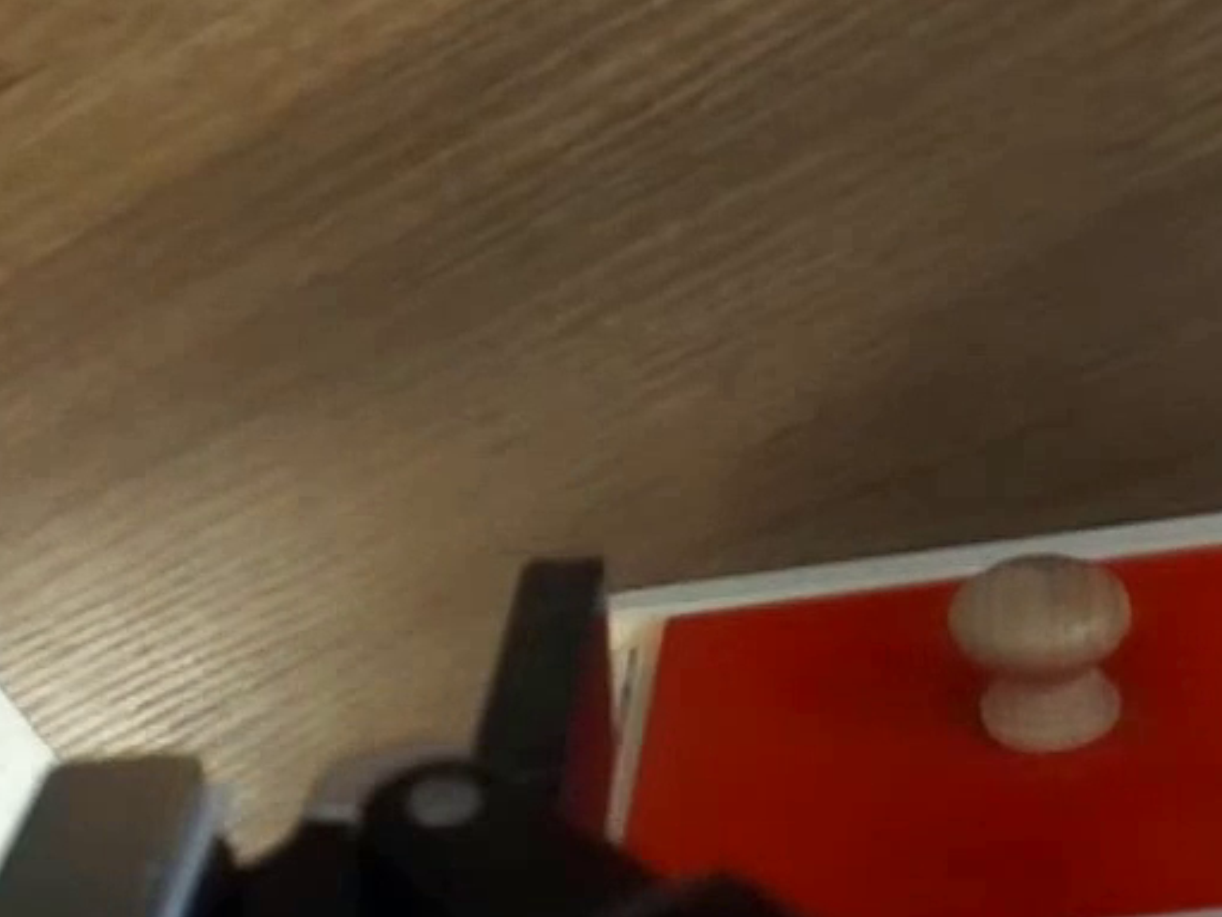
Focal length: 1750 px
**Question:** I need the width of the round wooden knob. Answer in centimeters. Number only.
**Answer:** 1.9

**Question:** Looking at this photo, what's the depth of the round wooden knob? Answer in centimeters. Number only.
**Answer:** 22.3

